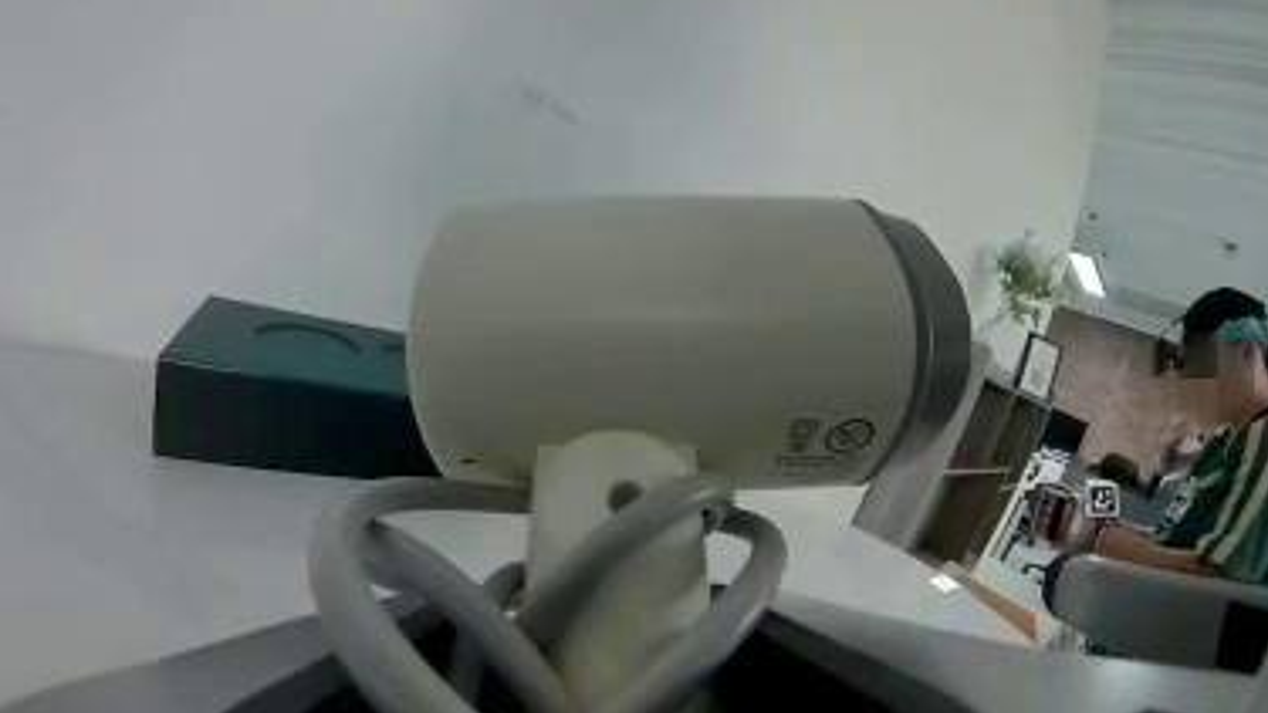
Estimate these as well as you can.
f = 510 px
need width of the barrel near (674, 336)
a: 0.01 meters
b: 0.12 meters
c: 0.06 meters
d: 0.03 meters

c

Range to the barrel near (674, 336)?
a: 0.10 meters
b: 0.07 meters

a

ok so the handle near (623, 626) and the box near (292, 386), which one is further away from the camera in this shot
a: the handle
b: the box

b

